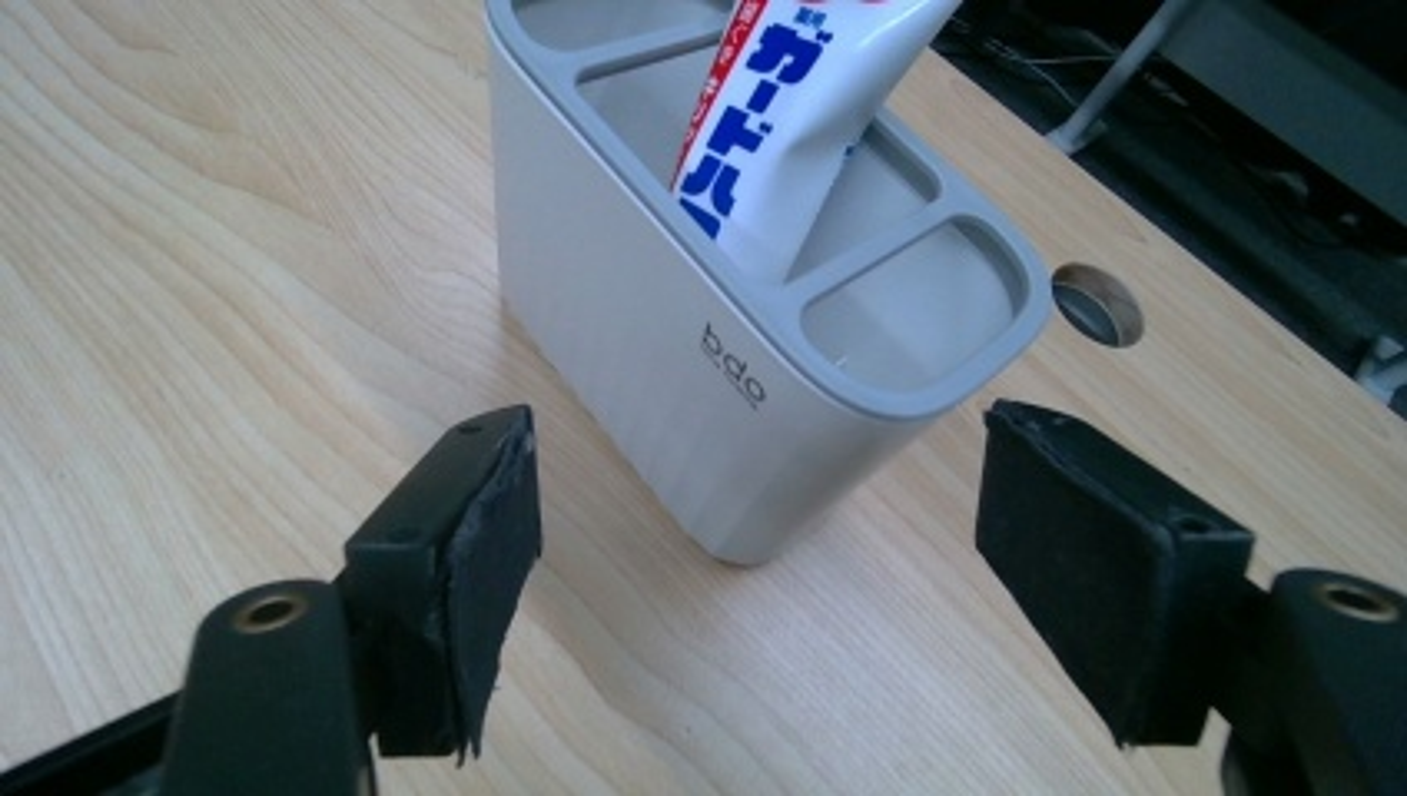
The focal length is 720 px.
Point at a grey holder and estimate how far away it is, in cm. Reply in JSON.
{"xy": [665, 313], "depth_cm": 17.1}
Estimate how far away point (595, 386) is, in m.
0.229
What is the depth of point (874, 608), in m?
0.240
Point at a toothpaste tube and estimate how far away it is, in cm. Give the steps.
Pixel: (798, 114)
Edge pixels: (718, 51), (858, 139)
Size in the image = sqrt((858 - 718)^2 + (139 - 51)^2) = 165 px
Real size: about 3.9 cm
Depth = focal length * real size / size in the image = 720 * 3.9 / 165 = 17.0 cm
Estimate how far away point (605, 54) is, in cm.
17.3
